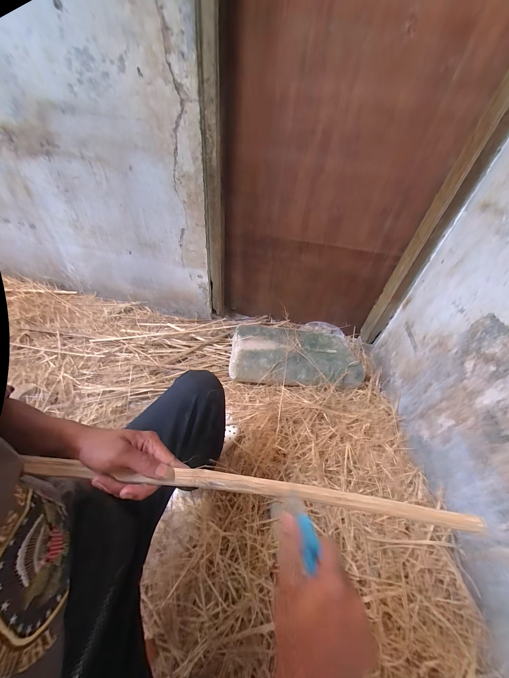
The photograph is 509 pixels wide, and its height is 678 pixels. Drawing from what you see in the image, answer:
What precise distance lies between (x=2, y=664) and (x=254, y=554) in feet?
1.752

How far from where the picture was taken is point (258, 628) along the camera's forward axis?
0.530 meters

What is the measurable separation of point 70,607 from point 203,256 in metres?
1.068

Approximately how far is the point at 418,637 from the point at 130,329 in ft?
4.710

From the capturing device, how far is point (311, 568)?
0.230 meters

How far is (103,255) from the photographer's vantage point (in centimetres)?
121.6

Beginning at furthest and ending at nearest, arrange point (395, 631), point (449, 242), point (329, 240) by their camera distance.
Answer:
point (329, 240) → point (449, 242) → point (395, 631)

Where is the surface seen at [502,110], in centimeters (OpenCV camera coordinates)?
(69.4, -64.2, 64.2)

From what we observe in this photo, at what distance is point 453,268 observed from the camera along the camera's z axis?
0.776m

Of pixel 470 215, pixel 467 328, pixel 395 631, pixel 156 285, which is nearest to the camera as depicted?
pixel 395 631

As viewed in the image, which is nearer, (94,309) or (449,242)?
(449,242)

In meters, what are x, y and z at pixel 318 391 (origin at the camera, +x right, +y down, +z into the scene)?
(0.273, 0.227, 0.982)

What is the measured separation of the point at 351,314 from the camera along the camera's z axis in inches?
49.67

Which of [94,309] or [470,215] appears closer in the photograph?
[470,215]

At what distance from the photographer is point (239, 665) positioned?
50.0 cm

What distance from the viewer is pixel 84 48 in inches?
28.69

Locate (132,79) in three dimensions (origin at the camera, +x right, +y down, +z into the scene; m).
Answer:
(-0.393, -0.838, 0.738)

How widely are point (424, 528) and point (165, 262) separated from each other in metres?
1.365

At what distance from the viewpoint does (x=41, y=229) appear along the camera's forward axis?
1181 mm

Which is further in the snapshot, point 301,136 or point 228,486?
point 301,136

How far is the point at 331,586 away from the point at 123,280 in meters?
1.458

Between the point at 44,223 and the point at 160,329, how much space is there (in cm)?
76.7

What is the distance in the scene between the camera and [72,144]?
0.885 meters
